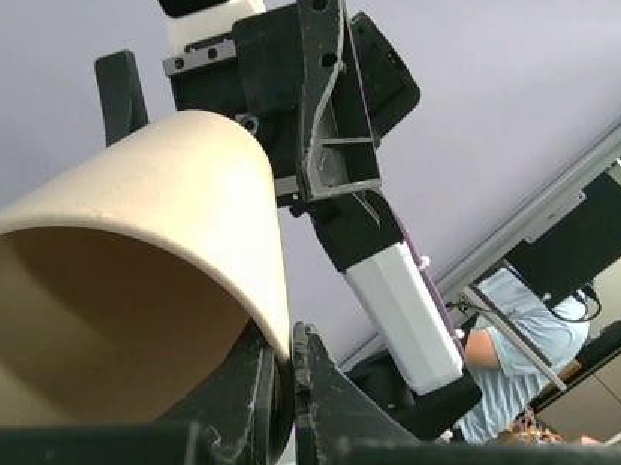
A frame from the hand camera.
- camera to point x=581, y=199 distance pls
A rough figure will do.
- 89 cm.
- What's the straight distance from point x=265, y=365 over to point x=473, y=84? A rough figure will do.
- 71 cm.
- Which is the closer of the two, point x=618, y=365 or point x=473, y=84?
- Point x=473, y=84.
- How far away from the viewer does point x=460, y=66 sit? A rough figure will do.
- 74 cm.
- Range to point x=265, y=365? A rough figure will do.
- 11 cm.
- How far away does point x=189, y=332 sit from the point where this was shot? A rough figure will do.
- 18 cm.
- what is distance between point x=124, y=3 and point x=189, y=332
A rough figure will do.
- 61 cm.
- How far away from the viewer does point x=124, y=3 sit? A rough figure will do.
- 68 cm.
